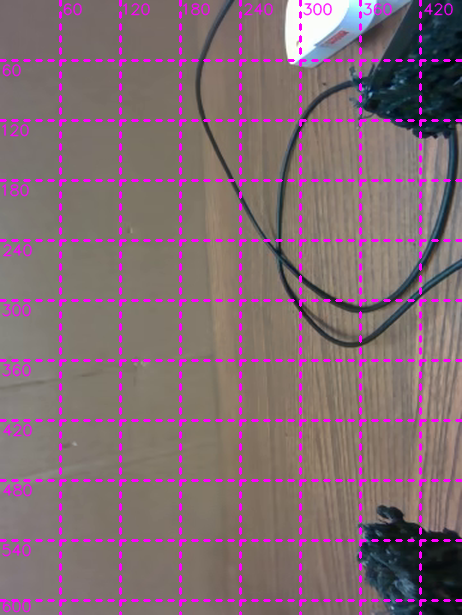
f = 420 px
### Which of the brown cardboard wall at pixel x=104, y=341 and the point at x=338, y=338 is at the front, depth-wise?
the point at x=338, y=338

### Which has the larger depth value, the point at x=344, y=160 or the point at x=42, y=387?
the point at x=42, y=387

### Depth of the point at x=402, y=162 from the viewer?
30.5 cm

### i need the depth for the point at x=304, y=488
47.1 cm

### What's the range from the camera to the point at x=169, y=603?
68.2 cm

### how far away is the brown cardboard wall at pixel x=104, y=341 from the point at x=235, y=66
39.3 cm

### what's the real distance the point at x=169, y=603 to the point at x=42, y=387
43.5 cm

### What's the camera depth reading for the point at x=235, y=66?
49.7 cm

